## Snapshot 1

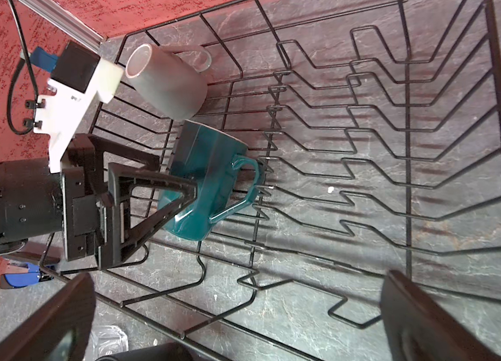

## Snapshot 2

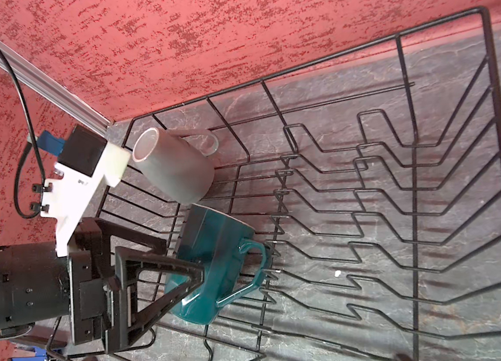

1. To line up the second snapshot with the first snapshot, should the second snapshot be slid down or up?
up
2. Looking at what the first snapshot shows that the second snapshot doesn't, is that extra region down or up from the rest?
down
